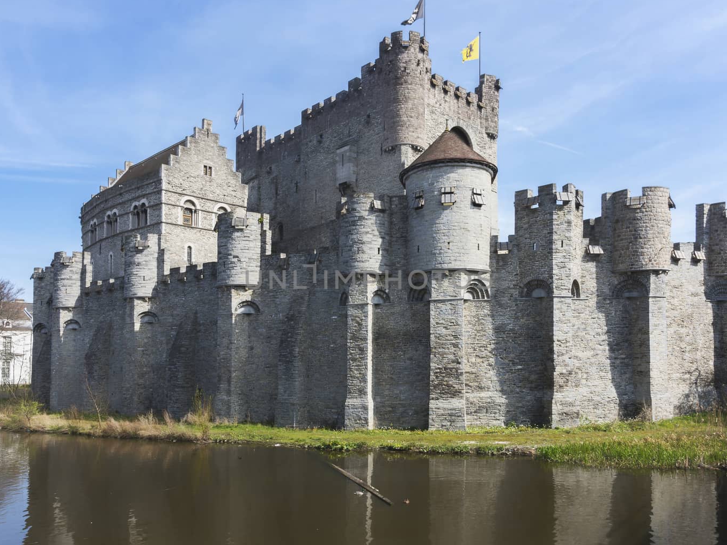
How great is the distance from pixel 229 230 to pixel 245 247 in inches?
39.9

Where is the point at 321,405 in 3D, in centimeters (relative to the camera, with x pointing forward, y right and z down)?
(2500, -170, 534)

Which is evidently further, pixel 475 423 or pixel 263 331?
pixel 263 331

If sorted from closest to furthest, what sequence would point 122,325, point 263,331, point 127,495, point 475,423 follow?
1. point 127,495
2. point 475,423
3. point 263,331
4. point 122,325

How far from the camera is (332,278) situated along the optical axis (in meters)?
25.6

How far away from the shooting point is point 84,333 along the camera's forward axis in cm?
3578

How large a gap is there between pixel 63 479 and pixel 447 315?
1352 cm

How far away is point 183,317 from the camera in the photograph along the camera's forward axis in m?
29.9

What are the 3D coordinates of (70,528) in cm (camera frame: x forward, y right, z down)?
(1371, -643, 561)

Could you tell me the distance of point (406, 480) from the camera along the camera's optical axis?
1669cm

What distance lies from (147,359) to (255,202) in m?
14.2

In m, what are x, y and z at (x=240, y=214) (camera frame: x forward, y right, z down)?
(28.46, -5.61, -2.63)

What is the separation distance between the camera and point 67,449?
23.4 metres

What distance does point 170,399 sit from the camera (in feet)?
95.9

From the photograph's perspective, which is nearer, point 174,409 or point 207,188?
point 174,409

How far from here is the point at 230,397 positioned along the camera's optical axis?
26448mm

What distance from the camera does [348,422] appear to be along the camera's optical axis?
76.7ft

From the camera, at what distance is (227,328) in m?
26.9

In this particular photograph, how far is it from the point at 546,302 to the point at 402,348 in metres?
5.62

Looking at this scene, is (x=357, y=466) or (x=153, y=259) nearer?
(x=357, y=466)

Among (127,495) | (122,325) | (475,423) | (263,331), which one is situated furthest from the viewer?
(122,325)

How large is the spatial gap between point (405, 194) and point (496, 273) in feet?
15.9

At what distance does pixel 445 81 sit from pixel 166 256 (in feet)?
55.1
